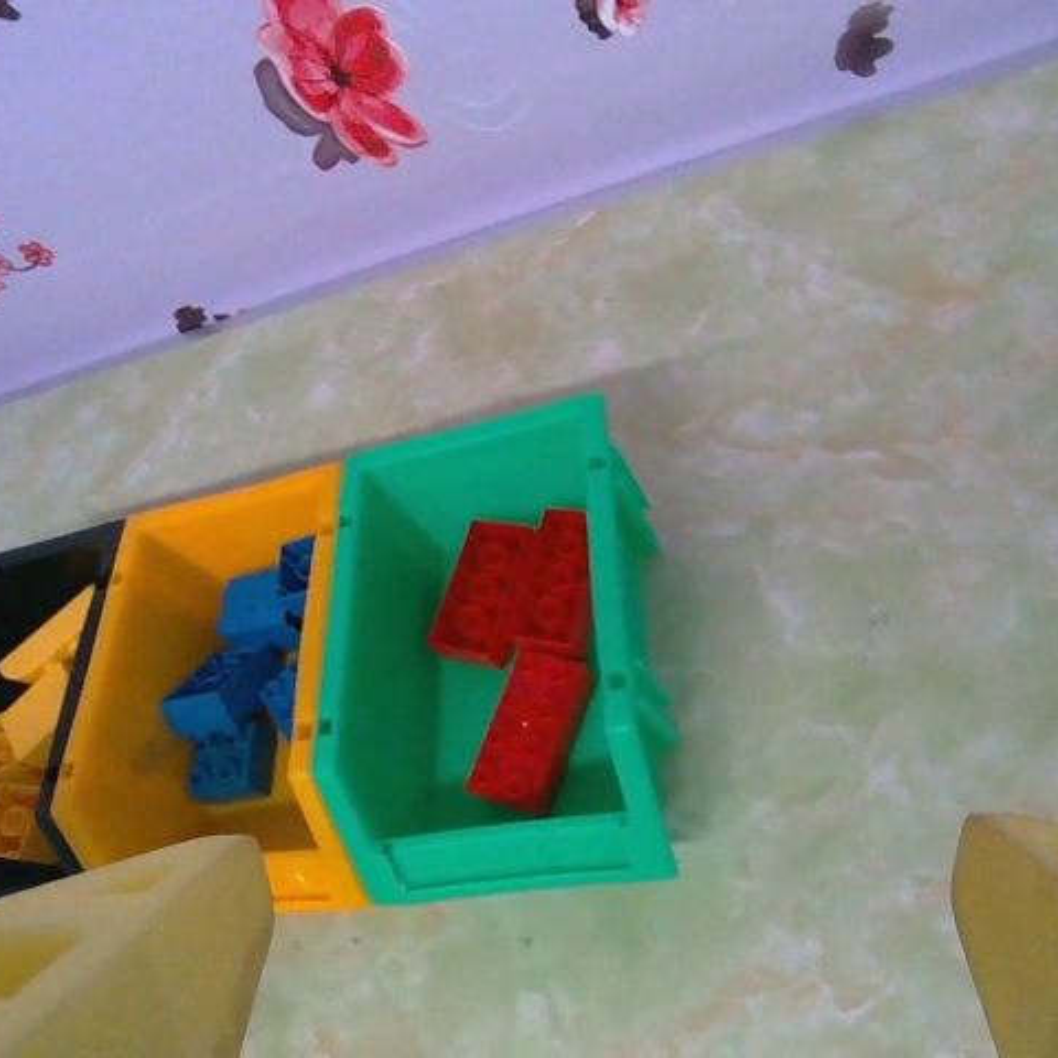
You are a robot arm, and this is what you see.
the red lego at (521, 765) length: 6 centimetres
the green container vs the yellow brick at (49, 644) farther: the yellow brick
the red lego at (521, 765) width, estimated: 3 centimetres
